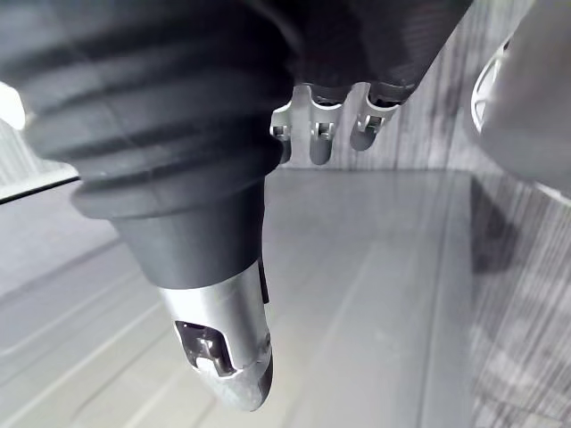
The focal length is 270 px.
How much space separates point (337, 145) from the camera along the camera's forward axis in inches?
26.25

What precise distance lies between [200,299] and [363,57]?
0.237 ft

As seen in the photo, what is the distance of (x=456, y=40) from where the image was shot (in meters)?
0.474

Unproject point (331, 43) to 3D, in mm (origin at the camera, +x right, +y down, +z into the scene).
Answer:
(13, -43, 64)

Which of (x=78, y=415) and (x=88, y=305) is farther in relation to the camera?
(x=88, y=305)

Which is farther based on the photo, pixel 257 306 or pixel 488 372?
pixel 488 372

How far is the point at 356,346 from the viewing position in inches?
8.25

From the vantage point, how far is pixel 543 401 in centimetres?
68.0

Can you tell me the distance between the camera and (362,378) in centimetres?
18.6

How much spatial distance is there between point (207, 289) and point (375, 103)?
0.113 meters

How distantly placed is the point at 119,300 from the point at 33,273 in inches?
6.52

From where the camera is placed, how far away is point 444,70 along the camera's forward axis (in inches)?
19.76

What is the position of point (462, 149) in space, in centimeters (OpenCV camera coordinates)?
(36.8, -14.9, 53.9)

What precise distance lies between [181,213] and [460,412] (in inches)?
7.92

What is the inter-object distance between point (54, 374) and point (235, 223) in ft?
0.855

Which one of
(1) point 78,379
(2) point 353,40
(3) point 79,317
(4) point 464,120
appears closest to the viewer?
(2) point 353,40

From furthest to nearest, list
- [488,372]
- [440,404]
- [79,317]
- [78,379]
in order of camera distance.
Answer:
[488,372] → [79,317] → [78,379] → [440,404]

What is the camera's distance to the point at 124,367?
0.708 feet

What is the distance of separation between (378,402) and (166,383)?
0.147 meters

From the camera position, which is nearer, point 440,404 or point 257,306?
point 257,306

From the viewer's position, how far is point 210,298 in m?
0.068

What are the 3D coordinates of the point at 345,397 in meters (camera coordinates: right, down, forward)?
(0.044, 0.112, 0.176)

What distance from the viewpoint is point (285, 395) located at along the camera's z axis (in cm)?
18.1
